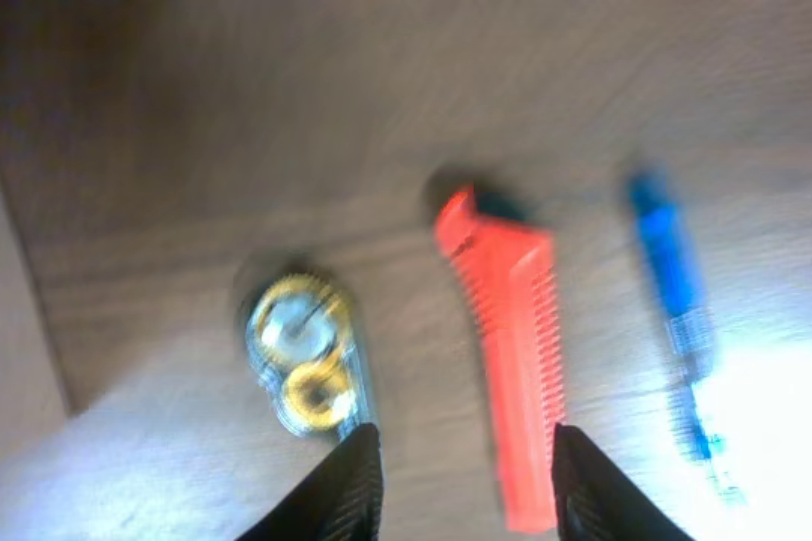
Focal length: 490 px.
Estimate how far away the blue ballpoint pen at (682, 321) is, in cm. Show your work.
True size ≈ 13.6 cm
Edges: (650, 170), (718, 489)
Apparent size = √((718 - 650)² + (489 - 170)²) = 326 px
Distance = focal length × true size / apparent size = 490 × 13.6 / 326 = 20.4 cm
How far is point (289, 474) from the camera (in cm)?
21.7
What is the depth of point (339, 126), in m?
0.191
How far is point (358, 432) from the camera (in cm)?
8.6
